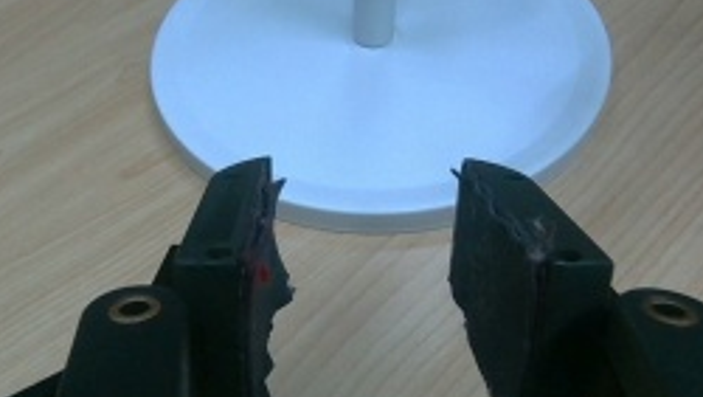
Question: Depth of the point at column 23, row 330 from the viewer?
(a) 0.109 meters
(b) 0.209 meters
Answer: b

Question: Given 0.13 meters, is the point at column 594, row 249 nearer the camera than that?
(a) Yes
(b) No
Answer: a

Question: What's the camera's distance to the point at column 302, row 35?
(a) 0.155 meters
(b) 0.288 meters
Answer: b

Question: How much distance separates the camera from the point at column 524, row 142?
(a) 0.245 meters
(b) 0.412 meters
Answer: a

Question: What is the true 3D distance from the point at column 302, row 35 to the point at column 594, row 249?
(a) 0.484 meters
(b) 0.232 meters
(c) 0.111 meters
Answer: b

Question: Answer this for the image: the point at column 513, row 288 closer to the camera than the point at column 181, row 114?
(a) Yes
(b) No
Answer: a

